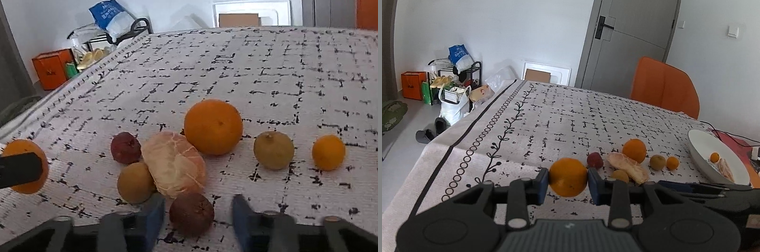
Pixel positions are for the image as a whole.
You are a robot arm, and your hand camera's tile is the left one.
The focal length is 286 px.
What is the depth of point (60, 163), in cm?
23.7
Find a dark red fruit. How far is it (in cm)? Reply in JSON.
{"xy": [191, 213], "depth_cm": 15.4}
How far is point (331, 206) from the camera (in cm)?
15.8
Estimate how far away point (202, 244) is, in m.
0.16
